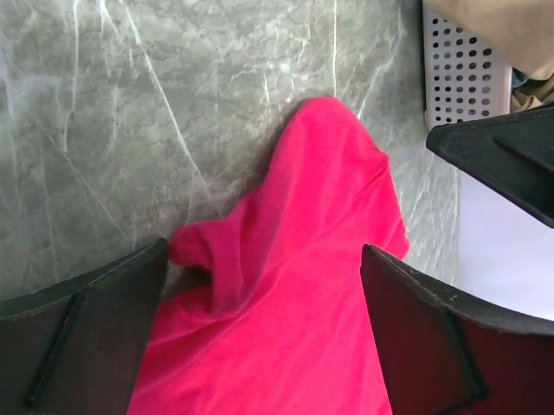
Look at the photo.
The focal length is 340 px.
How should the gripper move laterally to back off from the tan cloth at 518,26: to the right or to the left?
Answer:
left
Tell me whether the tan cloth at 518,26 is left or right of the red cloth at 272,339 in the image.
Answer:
right
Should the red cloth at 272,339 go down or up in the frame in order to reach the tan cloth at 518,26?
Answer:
up
